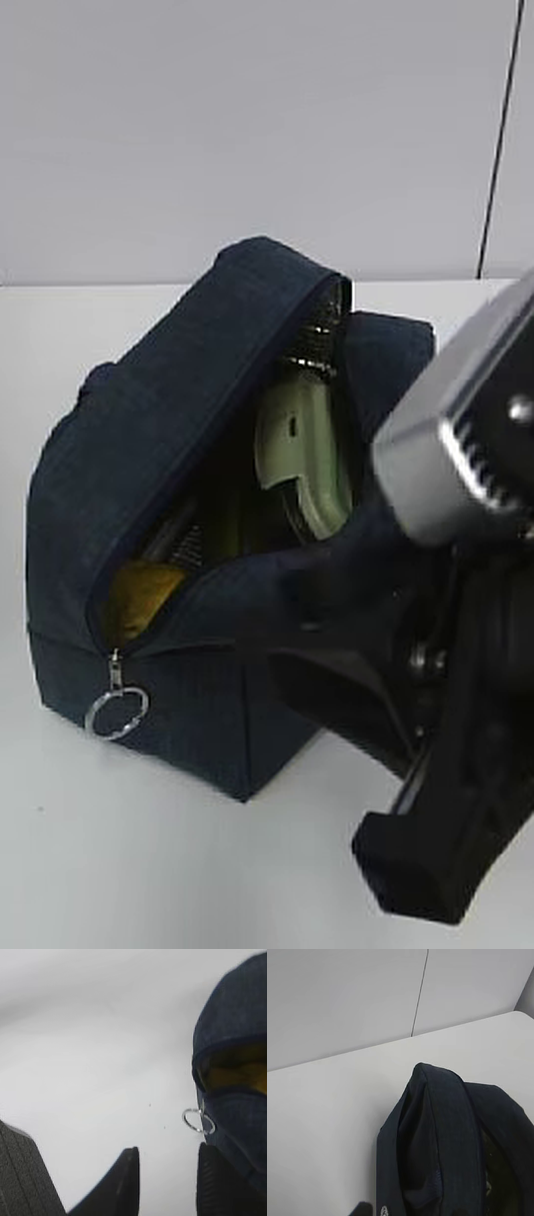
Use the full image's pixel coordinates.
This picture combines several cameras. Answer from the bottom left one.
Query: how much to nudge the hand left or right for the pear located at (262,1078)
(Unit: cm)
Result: 8.8 cm right.
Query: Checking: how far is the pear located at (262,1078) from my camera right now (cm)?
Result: 29.9 cm.
